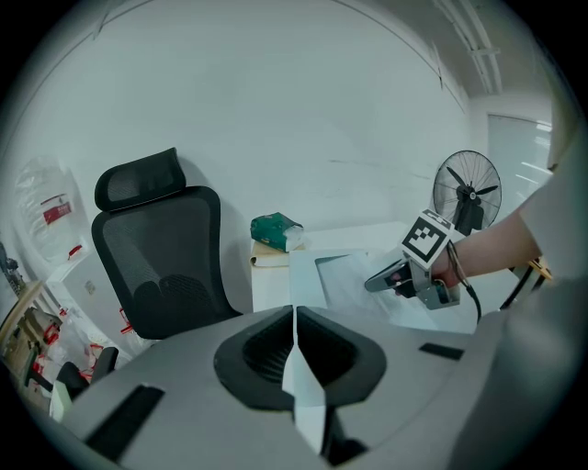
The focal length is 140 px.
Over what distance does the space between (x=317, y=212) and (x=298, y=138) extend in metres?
0.332

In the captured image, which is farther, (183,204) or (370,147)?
(370,147)

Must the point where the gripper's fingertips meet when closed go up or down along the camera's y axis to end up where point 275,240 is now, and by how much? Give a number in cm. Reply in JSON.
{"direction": "up", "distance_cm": 4.2}

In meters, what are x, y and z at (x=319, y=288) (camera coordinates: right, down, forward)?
(0.050, 0.100, 0.251)

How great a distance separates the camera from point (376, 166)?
629 millimetres

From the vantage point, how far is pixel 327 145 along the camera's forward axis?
0.528 metres

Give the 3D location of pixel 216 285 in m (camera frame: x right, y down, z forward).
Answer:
(-0.282, 0.185, 0.459)

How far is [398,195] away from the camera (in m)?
0.747

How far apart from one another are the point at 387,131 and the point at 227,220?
3.071 feet

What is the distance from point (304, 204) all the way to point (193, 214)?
0.439m

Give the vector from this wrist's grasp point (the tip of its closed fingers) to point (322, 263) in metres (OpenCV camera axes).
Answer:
(0.069, 0.018, 0.236)

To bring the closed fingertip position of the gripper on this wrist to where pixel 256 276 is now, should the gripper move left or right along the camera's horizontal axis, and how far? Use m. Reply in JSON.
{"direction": "left", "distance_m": 0.109}

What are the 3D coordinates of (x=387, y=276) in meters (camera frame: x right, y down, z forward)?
(0.179, 0.078, 0.229)

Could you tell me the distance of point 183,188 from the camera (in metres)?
0.361

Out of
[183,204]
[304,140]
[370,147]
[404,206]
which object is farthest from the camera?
[404,206]

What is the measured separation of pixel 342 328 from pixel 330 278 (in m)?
0.263

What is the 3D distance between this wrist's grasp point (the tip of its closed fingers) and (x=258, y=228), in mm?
342

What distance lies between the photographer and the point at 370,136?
0.554 metres

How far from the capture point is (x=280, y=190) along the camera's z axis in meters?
0.557

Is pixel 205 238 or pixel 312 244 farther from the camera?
pixel 312 244

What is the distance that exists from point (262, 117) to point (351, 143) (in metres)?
0.408

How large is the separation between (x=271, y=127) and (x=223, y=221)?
42.2 centimetres

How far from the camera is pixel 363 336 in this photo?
5.6 cm

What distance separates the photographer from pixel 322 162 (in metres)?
0.556

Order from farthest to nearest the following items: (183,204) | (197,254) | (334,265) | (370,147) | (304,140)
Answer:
1. (370,147)
2. (304,140)
3. (197,254)
4. (183,204)
5. (334,265)

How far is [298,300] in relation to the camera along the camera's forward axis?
0.767 ft

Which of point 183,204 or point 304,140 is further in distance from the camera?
point 304,140
